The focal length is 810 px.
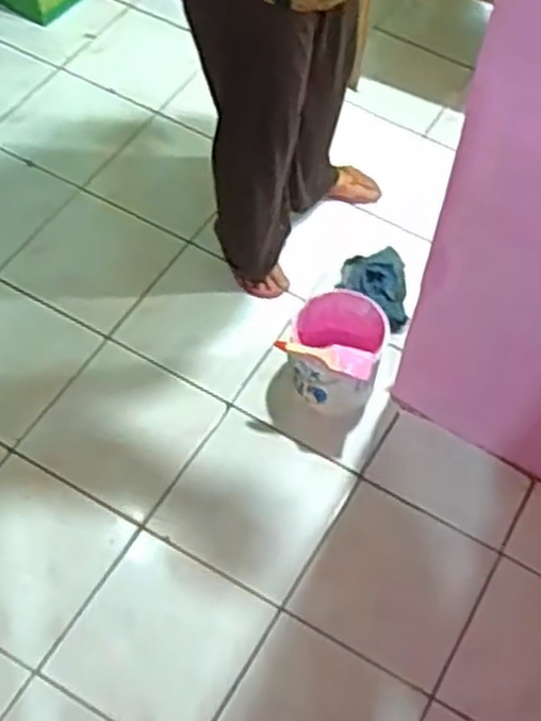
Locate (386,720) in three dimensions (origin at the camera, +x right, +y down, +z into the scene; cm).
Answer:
(20.3, 62.7, 137.1)

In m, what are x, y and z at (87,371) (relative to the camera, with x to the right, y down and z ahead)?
(-0.384, 0.027, 1.778)

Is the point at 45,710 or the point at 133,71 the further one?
the point at 133,71

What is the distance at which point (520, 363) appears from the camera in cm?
140.7

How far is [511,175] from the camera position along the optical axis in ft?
3.658

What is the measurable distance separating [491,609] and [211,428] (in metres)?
0.658

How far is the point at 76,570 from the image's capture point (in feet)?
4.976

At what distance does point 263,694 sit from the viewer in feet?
4.638

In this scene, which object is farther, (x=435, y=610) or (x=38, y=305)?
(x=38, y=305)

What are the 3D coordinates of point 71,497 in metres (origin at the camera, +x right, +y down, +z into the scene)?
(-0.378, 0.268, 1.595)

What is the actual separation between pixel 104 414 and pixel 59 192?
0.620m

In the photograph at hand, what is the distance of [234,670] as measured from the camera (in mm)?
1431

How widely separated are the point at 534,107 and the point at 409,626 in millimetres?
910

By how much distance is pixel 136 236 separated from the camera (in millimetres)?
1934

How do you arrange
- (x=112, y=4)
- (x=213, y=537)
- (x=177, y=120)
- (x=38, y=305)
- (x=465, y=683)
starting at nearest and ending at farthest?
(x=465, y=683)
(x=213, y=537)
(x=38, y=305)
(x=177, y=120)
(x=112, y=4)

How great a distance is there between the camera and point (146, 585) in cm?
150.7

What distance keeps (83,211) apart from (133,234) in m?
0.144

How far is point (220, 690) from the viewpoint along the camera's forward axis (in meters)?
1.413

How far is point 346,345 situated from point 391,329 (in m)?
0.184

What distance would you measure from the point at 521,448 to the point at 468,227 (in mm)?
544

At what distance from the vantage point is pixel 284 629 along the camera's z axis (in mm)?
1460

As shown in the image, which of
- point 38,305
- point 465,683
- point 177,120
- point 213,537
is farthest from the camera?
point 177,120

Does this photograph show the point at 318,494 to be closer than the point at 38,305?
Yes
